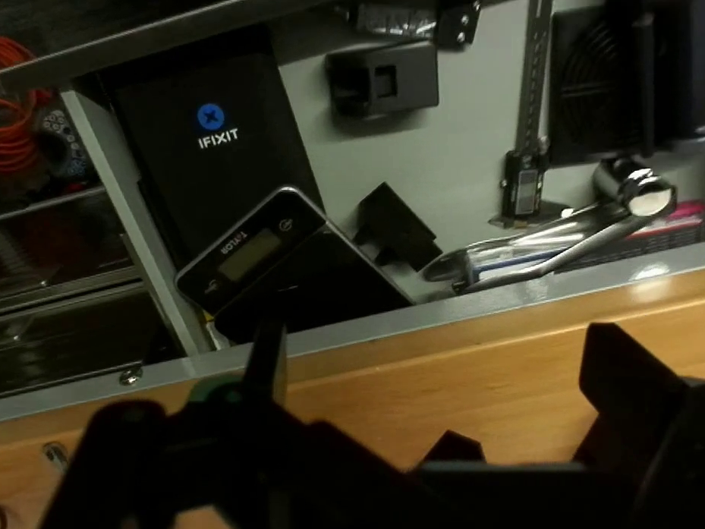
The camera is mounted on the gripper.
In this image, the depth of pixel (325, 255) is roughly 502 mm.
Seen from the camera, pixel (669, 380) lies at a depth of 129 mm.
The case at pixel (215, 166) lies at roughly 464 mm from the camera.
Measured from the camera, pixel (519, 400) is 435 mm away.
Pixel (140, 173) appears at a camera distance of 485 mm.
Measured from the camera, pixel (499, 194) is 517 mm away.
The photo places pixel (67, 384) at a depth of 507 mm.
